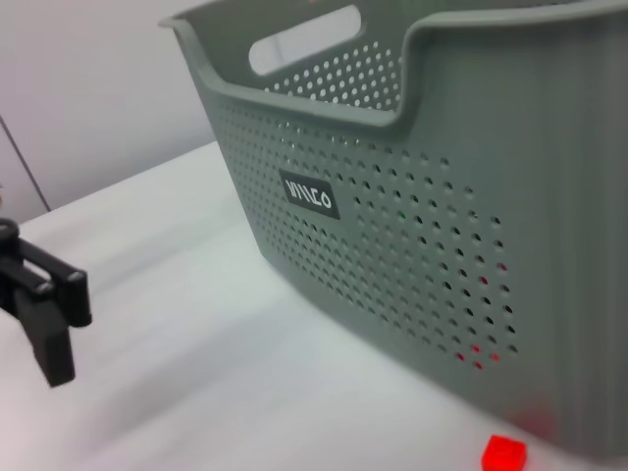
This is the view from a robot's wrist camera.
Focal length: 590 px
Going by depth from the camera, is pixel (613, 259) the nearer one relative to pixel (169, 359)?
yes
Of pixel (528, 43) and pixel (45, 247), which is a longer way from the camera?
pixel (45, 247)
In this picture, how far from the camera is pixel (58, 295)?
11.4 inches
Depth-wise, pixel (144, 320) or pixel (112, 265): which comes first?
pixel (144, 320)
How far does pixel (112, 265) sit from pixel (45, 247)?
4.8 inches
